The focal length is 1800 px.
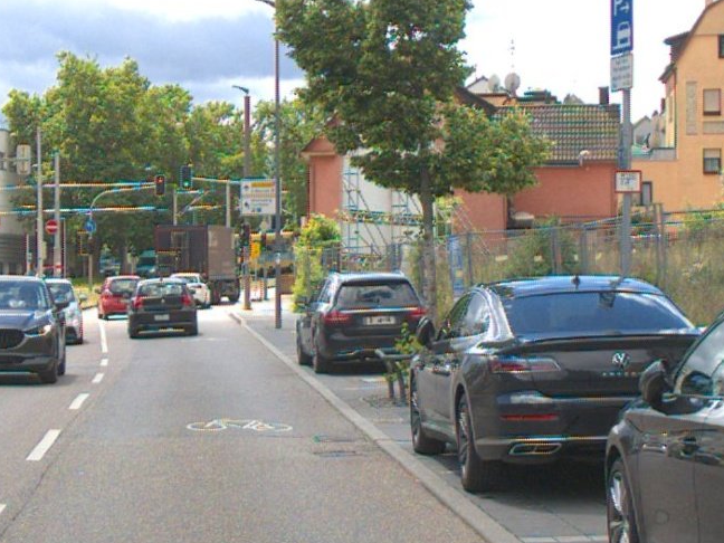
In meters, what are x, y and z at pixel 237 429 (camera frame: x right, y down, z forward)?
(-1.24, 1.49, 17.85)

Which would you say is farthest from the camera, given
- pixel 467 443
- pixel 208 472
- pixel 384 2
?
pixel 384 2

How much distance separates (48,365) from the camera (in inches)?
1011

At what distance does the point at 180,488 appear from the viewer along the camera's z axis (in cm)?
1300

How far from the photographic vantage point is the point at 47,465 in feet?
47.4

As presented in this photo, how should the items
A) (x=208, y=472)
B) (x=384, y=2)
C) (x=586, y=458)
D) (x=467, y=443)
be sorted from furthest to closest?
1. (x=384, y=2)
2. (x=208, y=472)
3. (x=467, y=443)
4. (x=586, y=458)

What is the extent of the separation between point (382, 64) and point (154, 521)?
32.5 ft

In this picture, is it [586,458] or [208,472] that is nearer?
[586,458]

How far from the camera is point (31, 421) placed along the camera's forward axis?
1844cm

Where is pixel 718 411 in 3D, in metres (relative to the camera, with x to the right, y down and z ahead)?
(1.48, 0.55, 7.65)

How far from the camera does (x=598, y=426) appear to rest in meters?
11.8

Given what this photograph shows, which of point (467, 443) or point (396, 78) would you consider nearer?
point (467, 443)

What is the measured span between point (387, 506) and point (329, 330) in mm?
14575

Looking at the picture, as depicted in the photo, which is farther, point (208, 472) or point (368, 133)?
point (368, 133)

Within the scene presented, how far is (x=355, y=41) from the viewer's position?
20.7 metres

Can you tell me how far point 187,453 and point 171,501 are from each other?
3.40 meters

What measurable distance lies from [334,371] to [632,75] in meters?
11.3

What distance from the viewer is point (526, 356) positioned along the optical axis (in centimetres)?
1202

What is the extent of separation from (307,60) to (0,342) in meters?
7.36

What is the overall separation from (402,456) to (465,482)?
78.8 inches

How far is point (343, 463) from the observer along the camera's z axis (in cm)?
1482

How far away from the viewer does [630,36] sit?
16772 mm

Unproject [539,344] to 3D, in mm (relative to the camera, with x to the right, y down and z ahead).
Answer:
(1154, 455, 11974)
